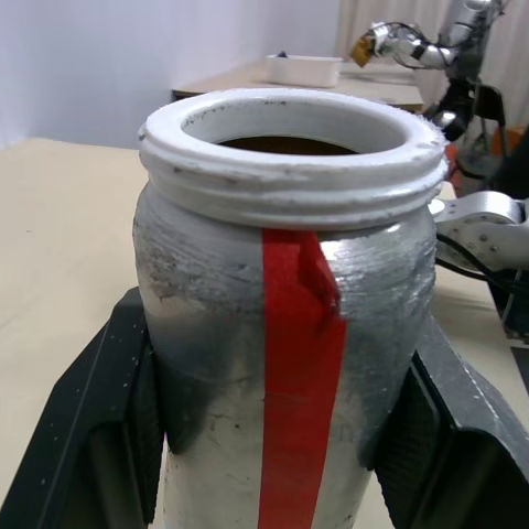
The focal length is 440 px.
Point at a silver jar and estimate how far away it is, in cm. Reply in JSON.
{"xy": [213, 198], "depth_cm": 5.4}
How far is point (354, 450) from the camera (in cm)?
6.7
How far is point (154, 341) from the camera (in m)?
0.067
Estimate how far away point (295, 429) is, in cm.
6.2
